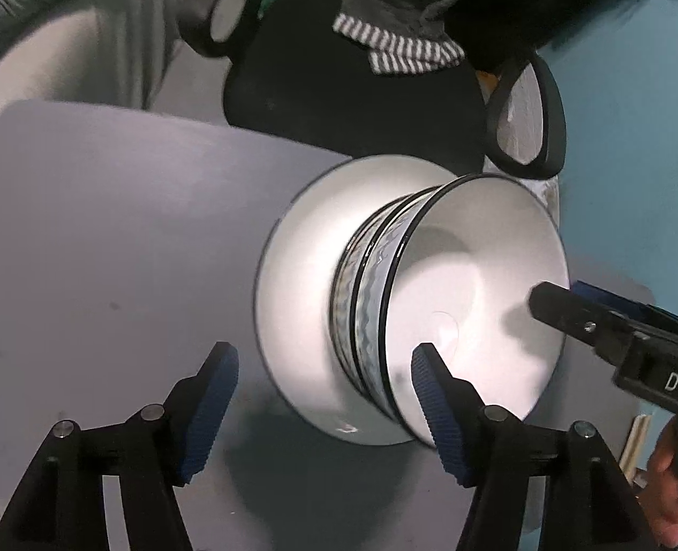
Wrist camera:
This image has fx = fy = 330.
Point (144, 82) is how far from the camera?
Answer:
65.6 centimeters
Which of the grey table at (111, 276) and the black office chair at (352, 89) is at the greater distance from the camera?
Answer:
The black office chair
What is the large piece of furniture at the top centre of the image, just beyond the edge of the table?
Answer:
An office chair with armrests
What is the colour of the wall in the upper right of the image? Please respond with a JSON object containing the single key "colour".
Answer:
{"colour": "blue"}
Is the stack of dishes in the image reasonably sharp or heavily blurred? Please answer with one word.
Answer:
Sharp
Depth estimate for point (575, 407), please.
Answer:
30.3 centimeters
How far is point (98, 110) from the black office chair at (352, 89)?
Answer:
39.3 centimeters
